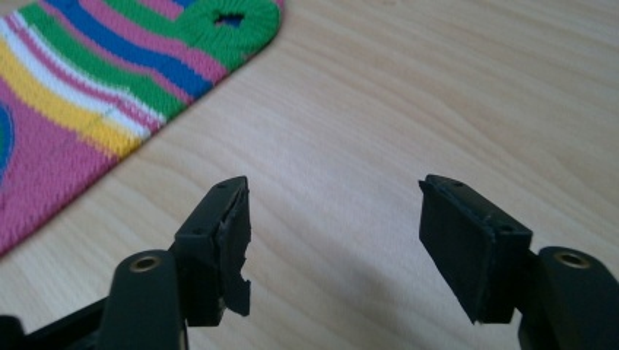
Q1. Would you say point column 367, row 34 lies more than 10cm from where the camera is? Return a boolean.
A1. true

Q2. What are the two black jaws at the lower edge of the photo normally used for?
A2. They are normally used for grasping and holding objects.

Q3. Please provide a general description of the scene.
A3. A brightly coloured, striped knitted item lies at the upper left on a pale surface with a wood-grain appearance. Two black gripper jaws extend into view from the lower left and lower right, with an empty gap between them.

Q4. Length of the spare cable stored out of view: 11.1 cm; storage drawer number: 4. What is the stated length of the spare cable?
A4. The stated length of the spare cable is 11.1 cm.

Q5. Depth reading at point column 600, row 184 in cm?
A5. approximately 15.2cm

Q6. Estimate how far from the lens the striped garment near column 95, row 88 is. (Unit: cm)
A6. approximately 18.6cm

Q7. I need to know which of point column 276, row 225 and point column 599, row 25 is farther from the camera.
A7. point column 599, row 25

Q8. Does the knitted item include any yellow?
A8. Yes, it does.

